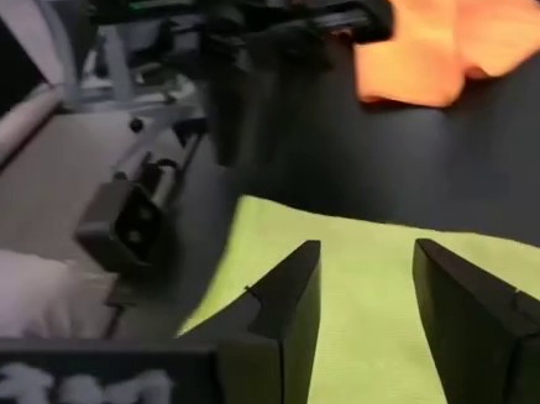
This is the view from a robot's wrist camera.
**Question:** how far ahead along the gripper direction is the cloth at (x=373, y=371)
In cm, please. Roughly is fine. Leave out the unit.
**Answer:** 6

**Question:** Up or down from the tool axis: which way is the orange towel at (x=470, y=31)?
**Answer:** up

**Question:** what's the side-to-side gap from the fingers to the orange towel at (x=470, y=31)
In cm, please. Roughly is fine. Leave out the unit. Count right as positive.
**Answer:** 13

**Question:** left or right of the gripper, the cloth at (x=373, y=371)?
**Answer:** right

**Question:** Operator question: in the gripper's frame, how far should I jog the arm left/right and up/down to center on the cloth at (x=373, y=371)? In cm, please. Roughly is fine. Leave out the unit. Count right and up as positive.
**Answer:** [1, -10]

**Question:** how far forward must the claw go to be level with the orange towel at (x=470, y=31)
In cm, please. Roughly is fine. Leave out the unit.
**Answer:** 32

